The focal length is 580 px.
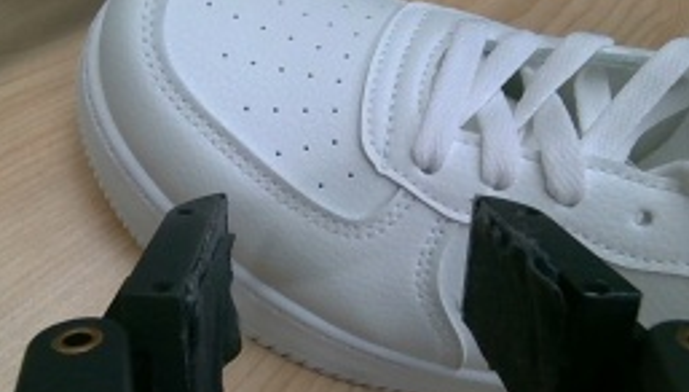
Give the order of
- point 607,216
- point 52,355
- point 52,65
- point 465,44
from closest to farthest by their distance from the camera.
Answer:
point 52,355
point 607,216
point 465,44
point 52,65

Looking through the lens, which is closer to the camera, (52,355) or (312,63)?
(52,355)

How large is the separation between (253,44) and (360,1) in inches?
1.39

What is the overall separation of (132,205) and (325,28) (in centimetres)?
6.8

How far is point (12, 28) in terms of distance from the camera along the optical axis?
184 millimetres

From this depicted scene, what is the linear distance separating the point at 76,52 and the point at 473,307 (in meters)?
0.157

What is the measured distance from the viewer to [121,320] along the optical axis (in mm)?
71

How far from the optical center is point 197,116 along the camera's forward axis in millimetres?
140

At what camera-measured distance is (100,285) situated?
16.1 centimetres

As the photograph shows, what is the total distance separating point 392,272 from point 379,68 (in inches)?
2.01

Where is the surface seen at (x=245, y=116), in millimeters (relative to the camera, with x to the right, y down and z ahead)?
(-24, -19, 141)

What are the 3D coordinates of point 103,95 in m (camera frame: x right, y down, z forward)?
(-0.062, -0.026, 0.146)

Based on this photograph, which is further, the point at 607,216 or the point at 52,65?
the point at 52,65

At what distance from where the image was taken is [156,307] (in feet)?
0.230

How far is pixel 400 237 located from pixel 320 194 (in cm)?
2.3

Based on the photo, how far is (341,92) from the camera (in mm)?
147

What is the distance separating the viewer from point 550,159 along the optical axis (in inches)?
5.61

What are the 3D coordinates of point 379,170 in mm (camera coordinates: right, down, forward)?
(8, -6, 143)

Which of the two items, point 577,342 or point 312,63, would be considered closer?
point 577,342

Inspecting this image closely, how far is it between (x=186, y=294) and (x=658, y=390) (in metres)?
0.057

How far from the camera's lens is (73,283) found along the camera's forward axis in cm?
15.8

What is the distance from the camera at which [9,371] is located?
0.468 ft

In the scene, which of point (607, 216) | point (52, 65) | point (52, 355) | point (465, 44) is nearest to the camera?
point (52, 355)
